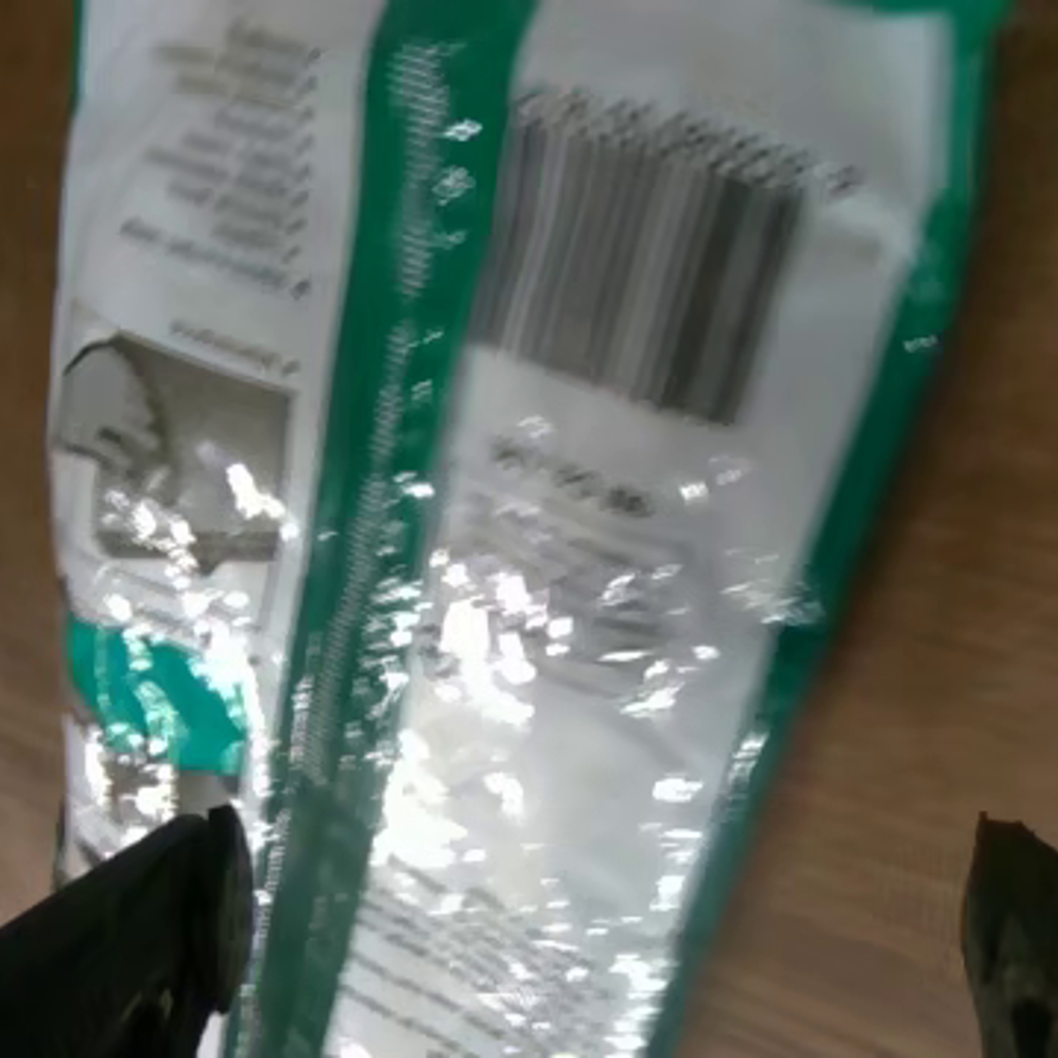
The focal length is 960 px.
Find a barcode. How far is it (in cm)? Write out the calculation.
Position in the image: (653, 201)
Opposite edges: (499, 203), (778, 295)
Size in the image = sqrt((778 - 499)^2 + (295 - 203)^2) = 294 px
True size: about 3.5 cm
Depth = focal length * true size / size in the image = 960 * 3.5 / 294 = 11.4 cm
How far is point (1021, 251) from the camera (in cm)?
10.5
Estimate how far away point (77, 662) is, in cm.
16.3
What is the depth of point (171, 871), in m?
0.084
